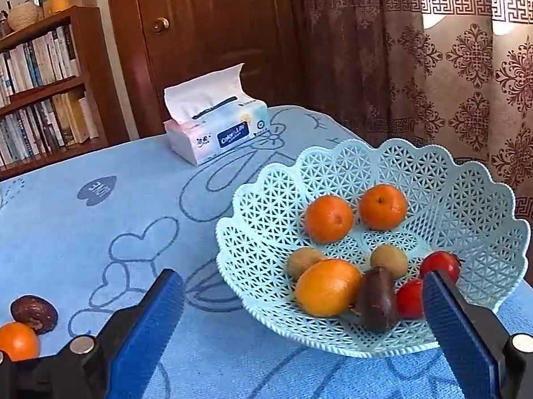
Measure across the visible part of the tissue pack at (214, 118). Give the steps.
Actual size ≈ 10.9 cm
Edges: (195, 78), (230, 149)
Size in the image = √((230 - 195)² + (149 - 78)²) = 79 px
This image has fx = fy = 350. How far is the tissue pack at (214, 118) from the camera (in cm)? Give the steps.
Distance from the camera = focal length · actual size / size in the image = 350 · 10.9 / 79 = 48.3 cm
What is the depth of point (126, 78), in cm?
130.3
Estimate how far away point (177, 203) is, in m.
0.365
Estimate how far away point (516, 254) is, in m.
0.186
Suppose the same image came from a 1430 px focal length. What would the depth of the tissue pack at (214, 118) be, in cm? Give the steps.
Distance from the camera = focal length · actual size / size in the image = 1430 · 10.9 / 79 = 197.3 cm
